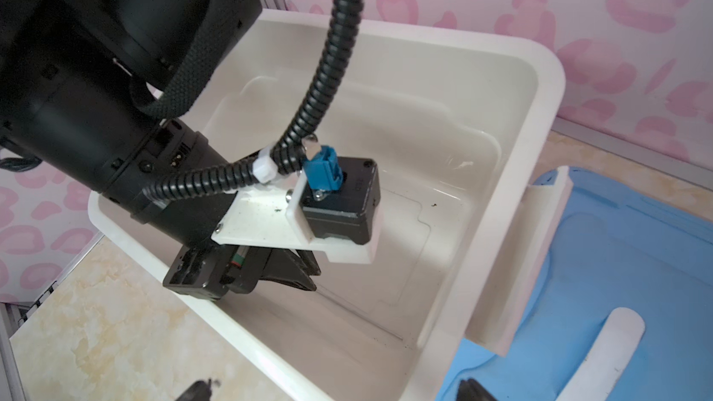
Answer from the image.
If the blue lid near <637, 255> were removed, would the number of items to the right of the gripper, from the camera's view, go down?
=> Yes.
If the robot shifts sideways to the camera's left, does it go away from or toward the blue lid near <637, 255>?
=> Away from.
